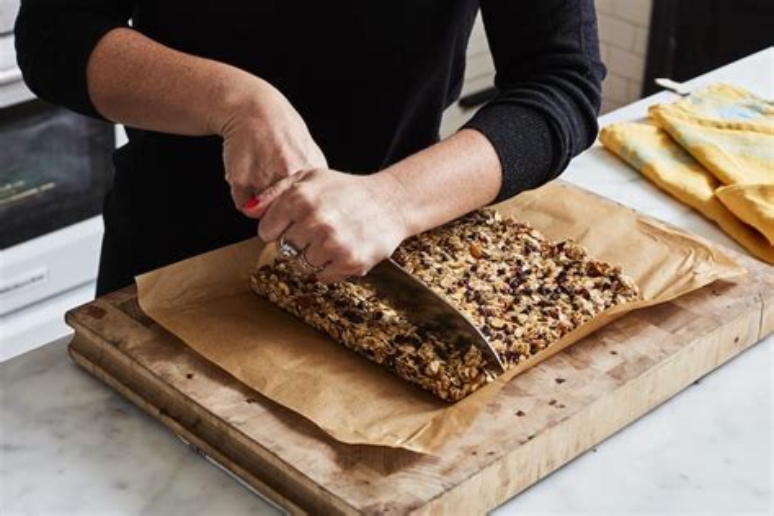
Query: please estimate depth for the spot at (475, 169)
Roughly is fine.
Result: 53in
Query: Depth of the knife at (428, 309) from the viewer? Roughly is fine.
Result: 50in
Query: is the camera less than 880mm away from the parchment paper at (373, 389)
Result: no
